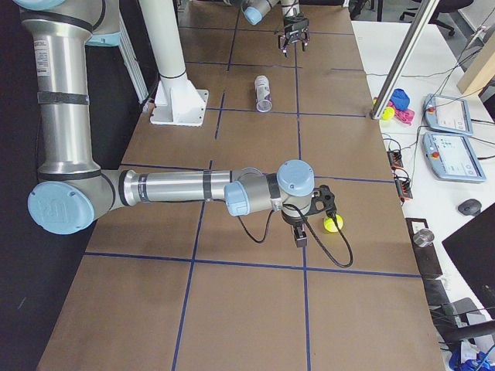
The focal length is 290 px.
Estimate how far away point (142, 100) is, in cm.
143.1
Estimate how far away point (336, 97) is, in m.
1.53
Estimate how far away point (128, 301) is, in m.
0.94
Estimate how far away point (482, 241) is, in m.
0.84
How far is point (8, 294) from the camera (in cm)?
82.5
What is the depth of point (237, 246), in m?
1.05
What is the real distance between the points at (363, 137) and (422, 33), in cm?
46.6
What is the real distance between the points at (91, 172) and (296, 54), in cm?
154.6
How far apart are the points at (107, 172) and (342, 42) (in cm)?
173.8
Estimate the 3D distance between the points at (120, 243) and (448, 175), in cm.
145.4
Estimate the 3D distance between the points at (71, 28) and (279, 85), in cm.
120.0
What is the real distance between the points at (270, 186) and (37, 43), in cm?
51.8
